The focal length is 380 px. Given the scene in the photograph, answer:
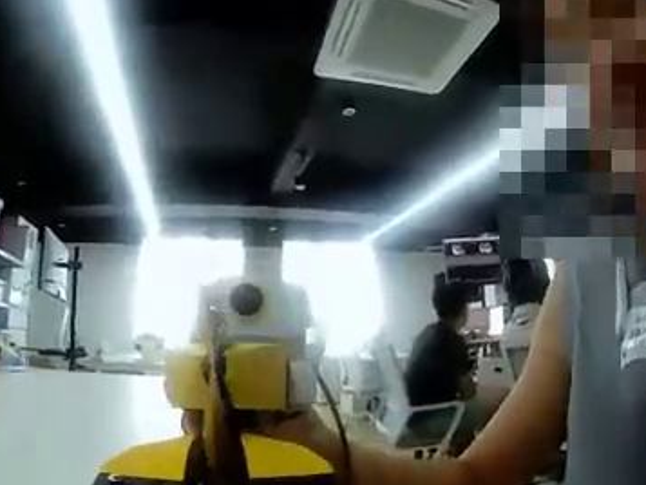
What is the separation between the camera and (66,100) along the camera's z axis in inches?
94.68

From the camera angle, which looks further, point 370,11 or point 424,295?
point 424,295

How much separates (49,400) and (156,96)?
99.08 inches

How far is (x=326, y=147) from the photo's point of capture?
359.9 centimetres

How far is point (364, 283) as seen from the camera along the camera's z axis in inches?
202.17

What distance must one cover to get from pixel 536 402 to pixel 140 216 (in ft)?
16.525

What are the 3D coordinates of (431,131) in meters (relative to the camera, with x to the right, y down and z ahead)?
(1.048, -1.019, 3.386)

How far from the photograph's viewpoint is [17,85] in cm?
207.1

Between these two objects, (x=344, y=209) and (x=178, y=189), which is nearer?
(x=178, y=189)

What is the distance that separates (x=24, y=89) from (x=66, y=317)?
185.6 centimetres

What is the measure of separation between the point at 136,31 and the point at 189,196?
252.7cm

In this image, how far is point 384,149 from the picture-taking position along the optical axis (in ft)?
11.998

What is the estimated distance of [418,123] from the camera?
326.7 centimetres

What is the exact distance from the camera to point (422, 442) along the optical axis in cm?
167.8

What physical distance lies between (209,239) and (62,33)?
3.359 metres

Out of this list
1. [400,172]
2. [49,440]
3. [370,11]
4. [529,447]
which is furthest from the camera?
[400,172]

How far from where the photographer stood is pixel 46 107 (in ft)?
7.894

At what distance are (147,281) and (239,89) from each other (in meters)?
2.875

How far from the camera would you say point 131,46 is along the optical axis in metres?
2.087

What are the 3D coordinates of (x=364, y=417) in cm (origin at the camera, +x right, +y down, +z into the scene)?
(47.8, 168.2, 349.3)

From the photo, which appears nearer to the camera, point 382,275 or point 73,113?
point 73,113

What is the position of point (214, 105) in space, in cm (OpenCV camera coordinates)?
(-82.6, -111.0, 285.8)

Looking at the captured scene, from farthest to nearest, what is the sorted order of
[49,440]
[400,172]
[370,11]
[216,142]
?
[400,172]
[216,142]
[370,11]
[49,440]
